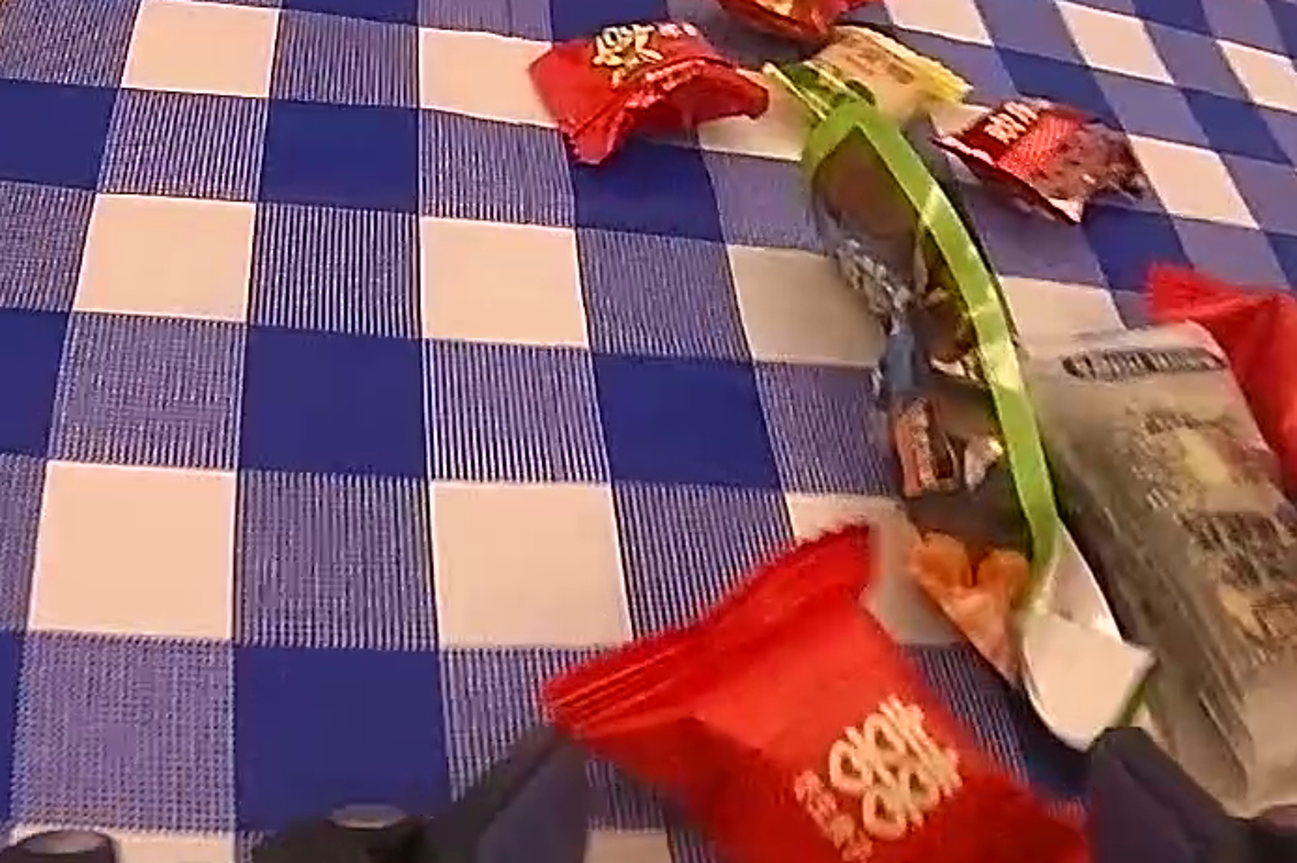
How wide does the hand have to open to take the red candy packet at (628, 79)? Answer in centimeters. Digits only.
2.1
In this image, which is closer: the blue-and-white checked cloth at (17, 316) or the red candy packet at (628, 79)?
blue-and-white checked cloth
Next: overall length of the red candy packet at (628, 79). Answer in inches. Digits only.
1.3
